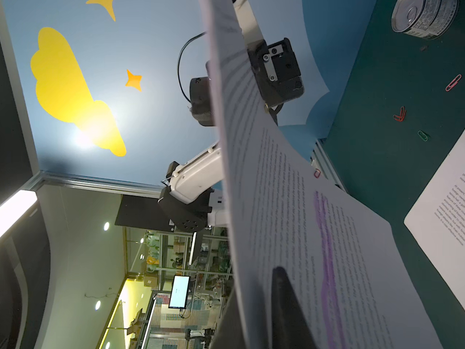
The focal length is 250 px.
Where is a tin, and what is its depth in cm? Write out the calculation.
Pixel: (423, 10)
Edges: (396, 2), (452, 21)
Size in the image = sqrt((452 - 396)^2 + (21 - 2)^2) = 59 px
Real size ≈ 9.6 cm
Distance from the camera = focal length * real size / size in the image = 250 * 9.6 / 59 = 40.7 cm
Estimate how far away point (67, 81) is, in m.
0.735
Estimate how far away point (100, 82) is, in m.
0.743
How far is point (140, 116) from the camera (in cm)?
80.1
